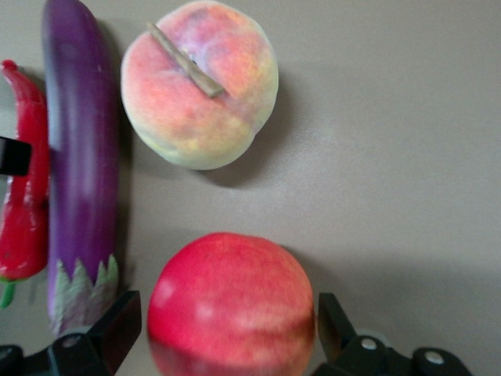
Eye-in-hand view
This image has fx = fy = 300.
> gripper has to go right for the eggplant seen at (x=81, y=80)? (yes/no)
No
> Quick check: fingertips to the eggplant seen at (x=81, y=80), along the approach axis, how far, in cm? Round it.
Approximately 3 centimeters
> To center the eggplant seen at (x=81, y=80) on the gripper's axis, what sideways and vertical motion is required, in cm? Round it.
9 centimeters to the left; 12 centimeters up
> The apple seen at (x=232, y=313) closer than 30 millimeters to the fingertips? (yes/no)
No
